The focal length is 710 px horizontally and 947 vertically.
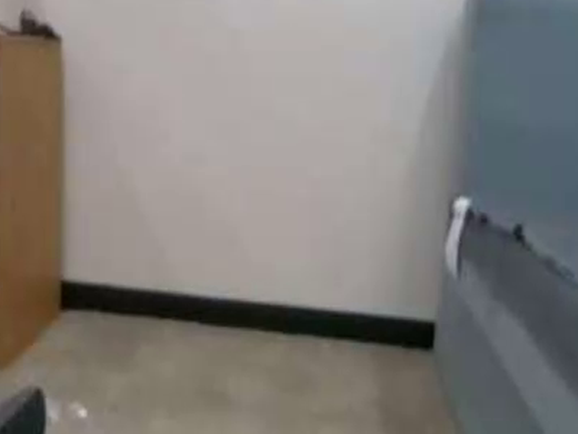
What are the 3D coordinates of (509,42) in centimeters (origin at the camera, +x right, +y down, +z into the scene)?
(39.9, -23.5, 132.9)

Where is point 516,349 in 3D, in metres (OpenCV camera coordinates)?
(0.264, 0.116, 0.824)

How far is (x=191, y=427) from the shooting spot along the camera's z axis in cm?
112.2

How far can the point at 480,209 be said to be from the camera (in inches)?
42.44

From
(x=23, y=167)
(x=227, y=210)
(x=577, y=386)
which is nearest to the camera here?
(x=577, y=386)

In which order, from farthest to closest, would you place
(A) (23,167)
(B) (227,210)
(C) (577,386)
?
(B) (227,210)
(A) (23,167)
(C) (577,386)

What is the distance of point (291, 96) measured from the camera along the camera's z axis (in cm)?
150.3

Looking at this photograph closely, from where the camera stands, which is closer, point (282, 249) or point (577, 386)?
point (577, 386)

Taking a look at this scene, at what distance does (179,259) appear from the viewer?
5.090 ft

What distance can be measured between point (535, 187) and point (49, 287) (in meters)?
0.97

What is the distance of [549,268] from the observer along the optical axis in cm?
75.6

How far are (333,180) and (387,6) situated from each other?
28.3 cm

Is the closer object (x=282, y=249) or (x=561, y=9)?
(x=561, y=9)

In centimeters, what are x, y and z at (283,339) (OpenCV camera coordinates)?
(-1.2, 19.7, 151.7)

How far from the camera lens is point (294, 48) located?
4.889 feet

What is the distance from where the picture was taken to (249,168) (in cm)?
152.2

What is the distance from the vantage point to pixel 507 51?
4.361 ft

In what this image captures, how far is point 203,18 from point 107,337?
0.53 meters

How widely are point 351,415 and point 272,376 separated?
7.38 inches

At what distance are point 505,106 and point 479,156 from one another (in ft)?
0.27

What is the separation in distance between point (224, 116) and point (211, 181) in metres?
0.11

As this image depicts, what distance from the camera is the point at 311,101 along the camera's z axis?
4.927ft
